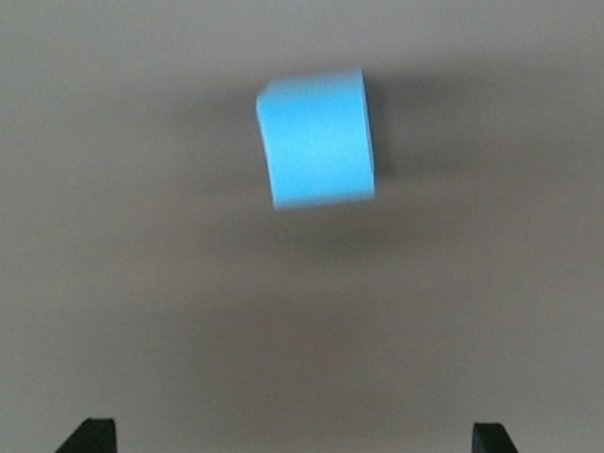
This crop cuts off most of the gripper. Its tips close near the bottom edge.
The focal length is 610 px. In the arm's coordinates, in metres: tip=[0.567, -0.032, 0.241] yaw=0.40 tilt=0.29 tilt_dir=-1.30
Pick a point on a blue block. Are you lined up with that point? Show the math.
Blue block: pixel (315, 117)
Going straight down, the gripper lands at: (327, 194)
Offset right in the image ≈ -0.006 m
Offset up in the image ≈ 0.043 m
Image right, in the arm's axes = (cos(yaw), sin(yaw)) = (cos(0.40), sin(0.40)) = (0.921, 0.389)
Image up, in the arm's axes = (-sin(yaw), cos(yaw)) = (-0.389, 0.921)
Move = offset right × image right + offset up × image up = -0.006 × (0.921, 0.389) + 0.043 × (-0.389, 0.921) = (-0.022, 0.037) m
Goal = tip + move = (0.567, -0.032) + (-0.022, 0.037) = (0.545, 0.005) m
Distance to move = √((-0.022)² + 0.037²) = 0.043 m
Lined up (within 0.02 m)? 0.043 ≥ 0.02, so no
